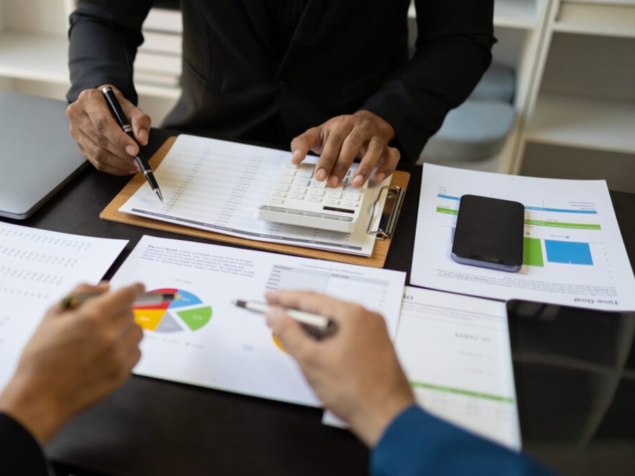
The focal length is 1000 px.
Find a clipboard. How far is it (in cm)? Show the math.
Position in the image: (280, 247)
Opposite edges: (103, 208), (394, 230)
Size in the image = √((394 − 103)² + (230 − 208)²) = 292 px
True size ≈ 30.7 cm
Distance from the camera = focal length × true size ÷ size in the image = 1000 × 30.7 ÷ 292 = 105.1 cm
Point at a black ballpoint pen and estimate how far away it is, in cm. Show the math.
Position in the image: (130, 133)
Opposite edges: (106, 88), (162, 201)
Size in the image = √((162 − 106)² + (201 − 88)²) = 126 px
True size ≈ 14.4 cm
Distance from the camera = focal length × true size ÷ size in the image = 1000 × 14.4 ÷ 126 = 114.3 cm
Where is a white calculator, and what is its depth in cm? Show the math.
Position in the image: (312, 201)
Opposite edges: (269, 194), (365, 206)
Size in the image = √((365 − 269)² + (206 − 194)²) = 97 px
True size ≈ 10.2 cm
Distance from the camera = focal length × true size ÷ size in the image = 1000 × 10.2 ÷ 97 = 105.2 cm
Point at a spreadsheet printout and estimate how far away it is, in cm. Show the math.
Position in the image: (235, 195)
Opposite edges: (156, 174), (374, 237)
Size in the image = √((374 − 156)² + (237 − 174)²) = 227 px
True size ≈ 25.0 cm
Distance from the camera = focal length × true size ÷ size in the image = 1000 × 25.0 ÷ 227 = 110.1 cm
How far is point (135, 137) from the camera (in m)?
1.136
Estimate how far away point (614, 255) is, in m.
1.031
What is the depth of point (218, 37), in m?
1.346
